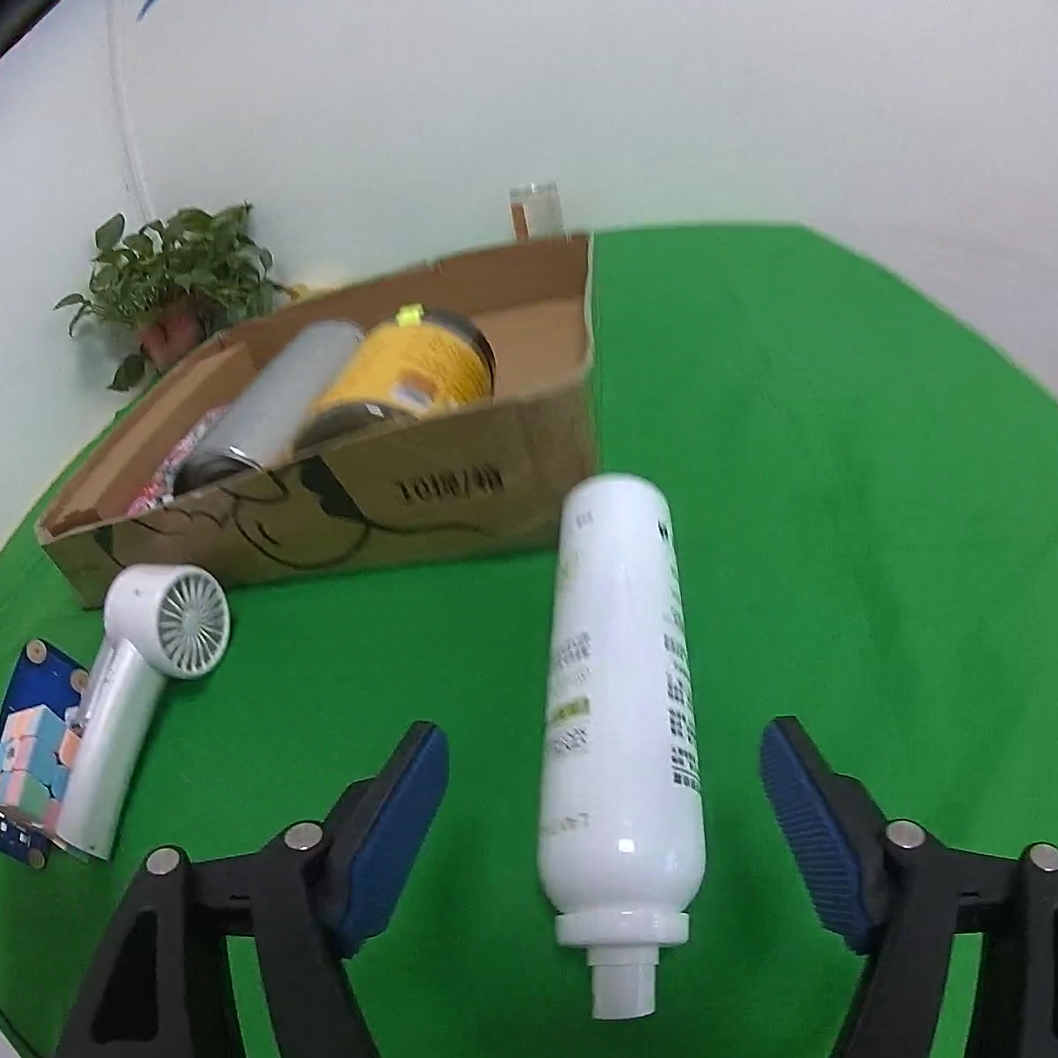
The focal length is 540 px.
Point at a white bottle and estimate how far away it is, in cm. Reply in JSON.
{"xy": [618, 802], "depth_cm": 12.2}
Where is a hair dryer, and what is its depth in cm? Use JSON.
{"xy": [165, 613], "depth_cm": 18.7}
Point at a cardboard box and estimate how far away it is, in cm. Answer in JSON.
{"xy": [473, 480], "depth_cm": 21.0}
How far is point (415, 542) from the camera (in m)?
0.234
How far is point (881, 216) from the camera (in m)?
0.680
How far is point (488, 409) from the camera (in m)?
0.186
